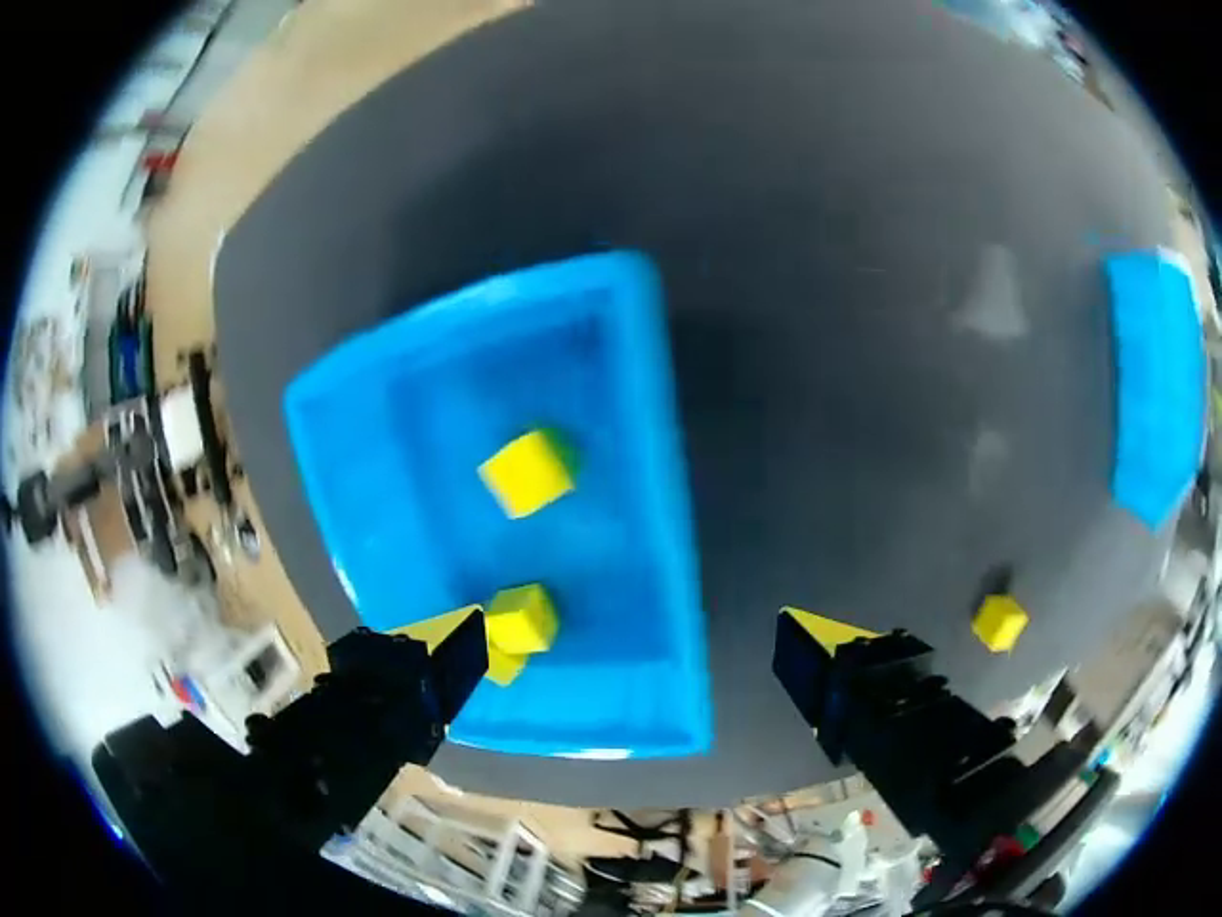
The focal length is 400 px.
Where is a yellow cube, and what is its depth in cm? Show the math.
Location: (527, 476)
Opposite edges: (495, 496), (563, 450)
Span in pixels = √((563 − 495)² + (496 − 450)²) = 82 px
Physical span ≈ 3.8 cm
Depth = focal length × physical span ÷ span in pixels = 400 × 3.8 ÷ 82 = 18.5 cm
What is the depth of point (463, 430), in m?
0.207
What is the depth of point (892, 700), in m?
0.053
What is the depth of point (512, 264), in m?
0.176
